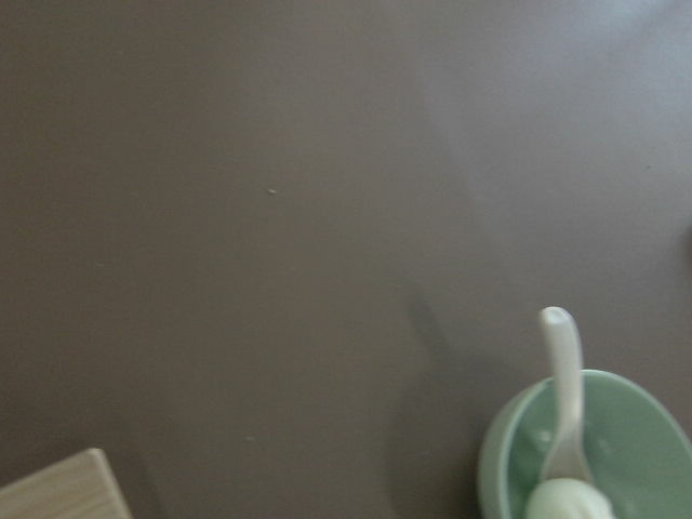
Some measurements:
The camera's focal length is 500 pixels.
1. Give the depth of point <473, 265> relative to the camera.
34.6 centimetres
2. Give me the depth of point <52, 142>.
27.5 centimetres
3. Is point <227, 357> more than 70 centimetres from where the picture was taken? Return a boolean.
False
